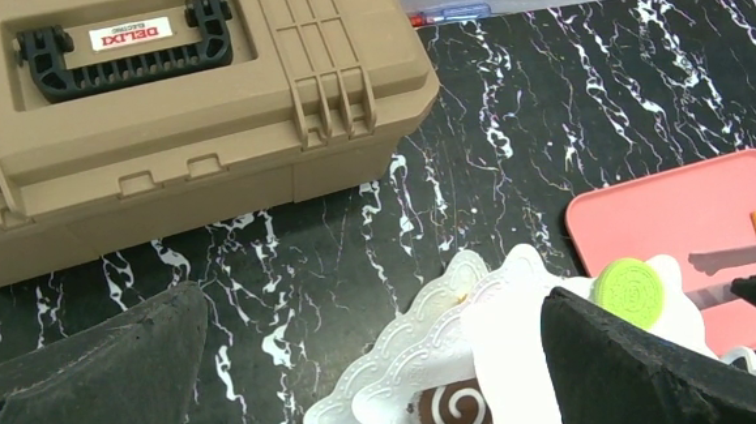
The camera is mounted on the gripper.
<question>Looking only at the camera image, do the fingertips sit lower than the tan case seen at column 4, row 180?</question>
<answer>yes</answer>
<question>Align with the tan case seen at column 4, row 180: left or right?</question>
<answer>left</answer>
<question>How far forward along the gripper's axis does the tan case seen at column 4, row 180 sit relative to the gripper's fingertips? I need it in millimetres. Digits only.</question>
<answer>172</answer>
